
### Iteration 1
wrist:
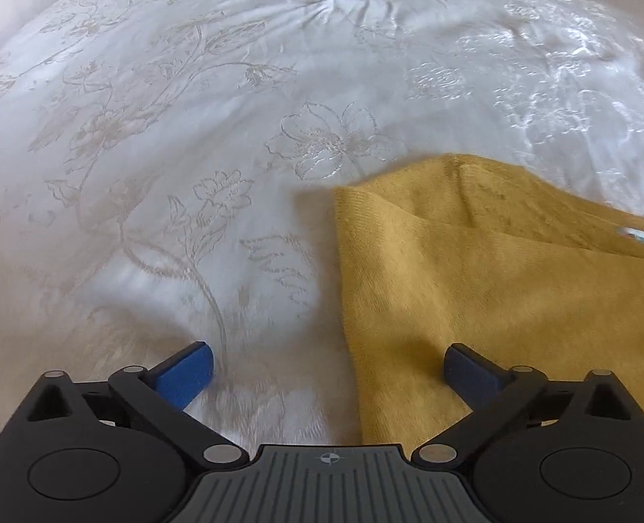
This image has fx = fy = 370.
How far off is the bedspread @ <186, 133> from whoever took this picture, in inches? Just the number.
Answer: 8.3
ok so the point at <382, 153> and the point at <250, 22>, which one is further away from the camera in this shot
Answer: point at <250, 22>

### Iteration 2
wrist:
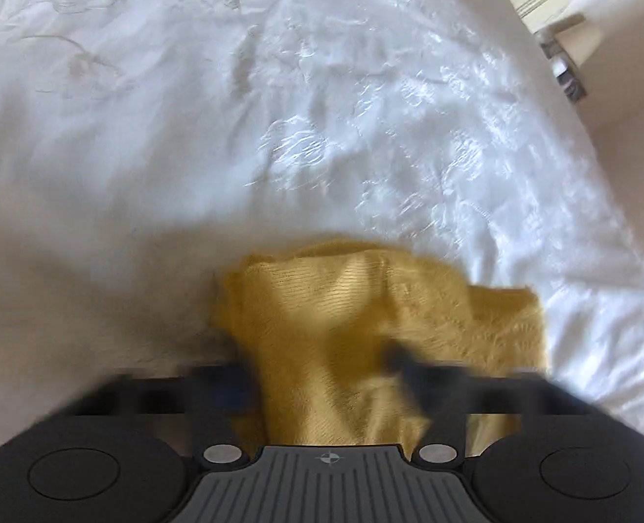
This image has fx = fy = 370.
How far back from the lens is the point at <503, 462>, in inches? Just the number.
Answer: 2.0
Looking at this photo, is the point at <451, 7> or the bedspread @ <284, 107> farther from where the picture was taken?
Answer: point at <451, 7>
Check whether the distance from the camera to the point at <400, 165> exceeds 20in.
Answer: No
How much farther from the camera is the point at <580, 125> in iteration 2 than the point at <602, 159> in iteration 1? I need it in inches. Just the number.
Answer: 24.6

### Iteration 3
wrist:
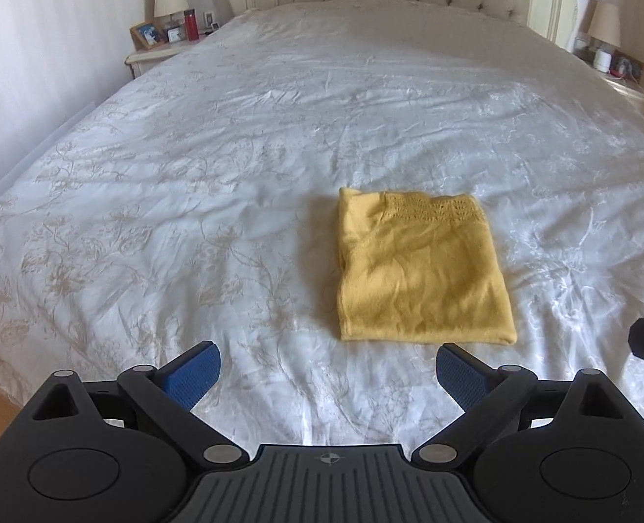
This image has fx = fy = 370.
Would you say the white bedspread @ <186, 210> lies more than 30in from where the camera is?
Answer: No
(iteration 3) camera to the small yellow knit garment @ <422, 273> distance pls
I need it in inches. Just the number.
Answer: 15.4
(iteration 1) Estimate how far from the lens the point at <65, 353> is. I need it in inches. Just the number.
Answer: 5.4
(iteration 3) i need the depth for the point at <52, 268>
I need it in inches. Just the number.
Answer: 15.8
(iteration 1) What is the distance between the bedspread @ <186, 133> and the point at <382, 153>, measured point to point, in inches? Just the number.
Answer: 4.8
